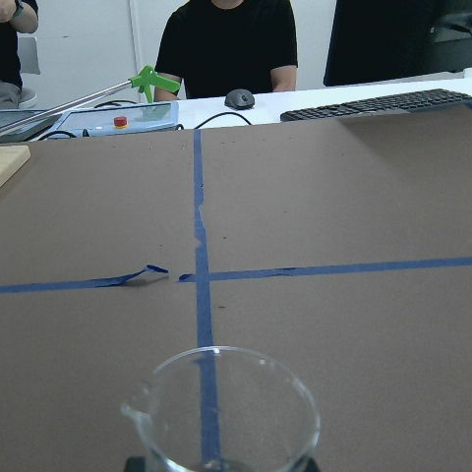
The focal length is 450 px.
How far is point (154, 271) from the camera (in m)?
0.351
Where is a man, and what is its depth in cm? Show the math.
Location: (222, 46)
Edges: (159, 49), (296, 49)
Apparent span = 296 − 159 = 137 px
Actual span ≈ 47.8 cm
Distance from the camera = focal length × actual span ÷ apparent span = 450 × 47.8 ÷ 137 = 157.0 cm
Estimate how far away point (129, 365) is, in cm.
26.7
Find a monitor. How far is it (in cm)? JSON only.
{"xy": [383, 39], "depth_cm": 70.1}
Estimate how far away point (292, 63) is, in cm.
154.6
